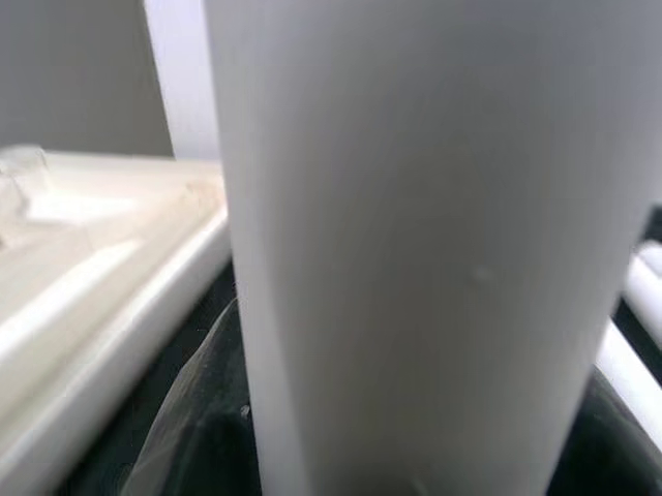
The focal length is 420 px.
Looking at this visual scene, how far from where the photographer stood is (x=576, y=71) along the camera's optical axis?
0.140 ft

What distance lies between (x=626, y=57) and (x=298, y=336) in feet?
0.161

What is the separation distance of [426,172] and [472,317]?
1.9 centimetres

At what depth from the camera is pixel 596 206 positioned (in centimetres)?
5.4

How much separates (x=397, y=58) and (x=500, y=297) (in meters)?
0.030

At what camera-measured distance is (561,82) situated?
0.043 meters

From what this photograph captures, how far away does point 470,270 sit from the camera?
49mm

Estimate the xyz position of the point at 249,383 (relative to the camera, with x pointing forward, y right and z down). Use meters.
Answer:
(0.060, -0.012, 0.020)

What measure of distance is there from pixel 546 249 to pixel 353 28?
3.4 centimetres

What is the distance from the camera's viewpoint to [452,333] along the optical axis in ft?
0.170

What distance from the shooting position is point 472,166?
0.146 feet

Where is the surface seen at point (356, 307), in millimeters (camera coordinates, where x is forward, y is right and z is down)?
(52, 3, 8)

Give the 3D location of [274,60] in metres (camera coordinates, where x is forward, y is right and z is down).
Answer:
(0.045, -0.006, -0.020)

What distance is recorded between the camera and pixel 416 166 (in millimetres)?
45

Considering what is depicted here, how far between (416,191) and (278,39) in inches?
0.86

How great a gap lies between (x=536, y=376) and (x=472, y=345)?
0.013 m

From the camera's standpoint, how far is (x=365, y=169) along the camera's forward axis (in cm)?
4.6

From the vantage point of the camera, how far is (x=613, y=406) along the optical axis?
0.061 meters
